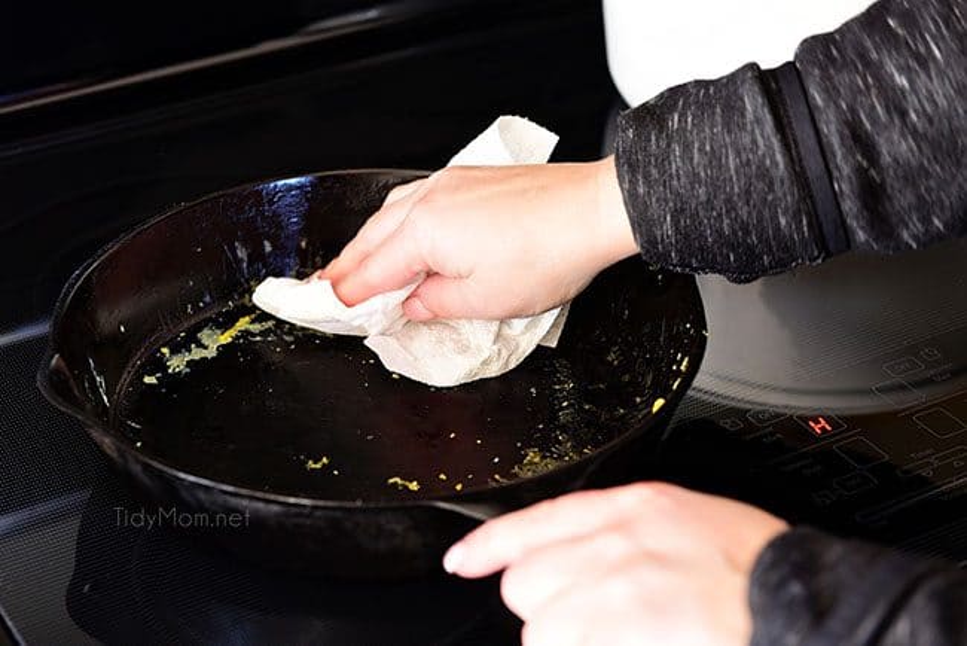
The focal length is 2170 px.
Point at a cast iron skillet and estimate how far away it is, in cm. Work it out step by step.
Location: (338, 398)
Edges: (48, 357), (664, 424)
Apparent size = √((664 - 48)² + (424 - 357)²) = 620 px
True size ≈ 28.1 cm
Distance = focal length · true size / apparent size = 2170 · 28.1 / 620 = 98.3 cm
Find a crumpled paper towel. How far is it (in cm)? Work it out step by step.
Location: (430, 337)
Edges: (368, 346), (555, 143)
Apparent size = √((555 - 368)² + (346 - 143)²) = 276 px
True size ≈ 12.9 cm
Distance = focal length · true size / apparent size = 2170 · 12.9 / 276 = 101.4 cm
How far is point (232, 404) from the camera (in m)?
0.987
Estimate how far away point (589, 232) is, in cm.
95.3
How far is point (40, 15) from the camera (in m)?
1.165
